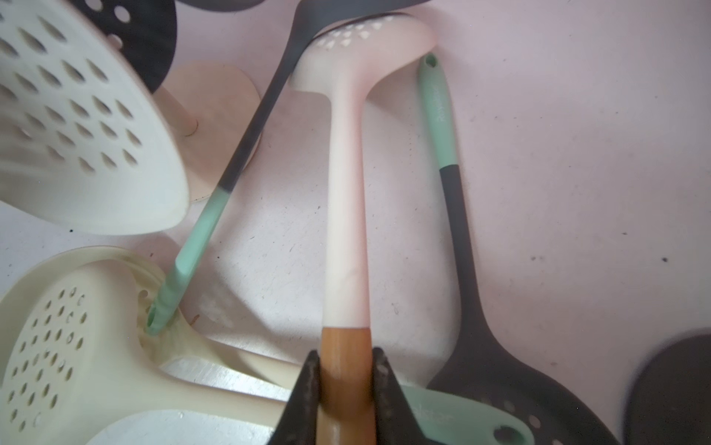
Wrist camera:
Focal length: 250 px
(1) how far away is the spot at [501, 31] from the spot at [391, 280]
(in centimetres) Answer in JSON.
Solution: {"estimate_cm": 23.8}
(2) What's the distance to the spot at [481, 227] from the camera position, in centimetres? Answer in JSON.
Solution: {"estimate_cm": 19.0}
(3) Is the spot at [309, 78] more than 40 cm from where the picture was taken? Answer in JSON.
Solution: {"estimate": false}
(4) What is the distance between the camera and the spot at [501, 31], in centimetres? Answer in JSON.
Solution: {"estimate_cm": 23.0}
